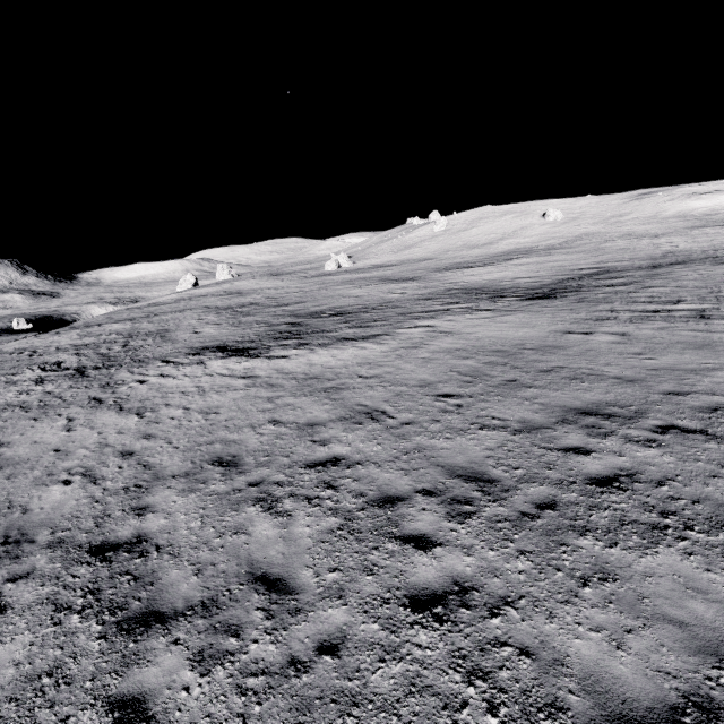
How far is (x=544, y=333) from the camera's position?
16031mm

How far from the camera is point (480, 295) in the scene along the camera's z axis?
27.6 meters

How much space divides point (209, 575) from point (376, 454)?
4.07 m

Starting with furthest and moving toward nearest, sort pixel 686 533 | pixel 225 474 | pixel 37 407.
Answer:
pixel 37 407
pixel 225 474
pixel 686 533

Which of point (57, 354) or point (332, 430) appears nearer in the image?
point (332, 430)

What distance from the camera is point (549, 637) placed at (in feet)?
14.0

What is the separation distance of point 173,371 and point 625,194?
94.2 meters

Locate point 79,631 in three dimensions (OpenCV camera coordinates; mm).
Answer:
(-3996, 3820, 5125)

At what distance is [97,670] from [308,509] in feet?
11.4

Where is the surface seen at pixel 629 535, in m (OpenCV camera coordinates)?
(4.03, 2.61, 5.45)

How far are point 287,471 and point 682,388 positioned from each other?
34.1ft

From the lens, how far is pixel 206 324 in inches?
1275

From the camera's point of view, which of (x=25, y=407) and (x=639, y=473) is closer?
(x=639, y=473)

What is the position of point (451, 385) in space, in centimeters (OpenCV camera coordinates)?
(294, 76, 1184)

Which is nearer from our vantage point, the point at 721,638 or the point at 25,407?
the point at 721,638

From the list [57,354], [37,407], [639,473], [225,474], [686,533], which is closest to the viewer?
[686,533]

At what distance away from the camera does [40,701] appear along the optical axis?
14.1 feet

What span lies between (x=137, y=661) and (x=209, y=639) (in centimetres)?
89

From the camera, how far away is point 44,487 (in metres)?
9.05

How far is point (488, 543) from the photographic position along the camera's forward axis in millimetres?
5652

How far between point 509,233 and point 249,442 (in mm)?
72261

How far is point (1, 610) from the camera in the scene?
5648mm

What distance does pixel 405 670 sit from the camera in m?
4.13
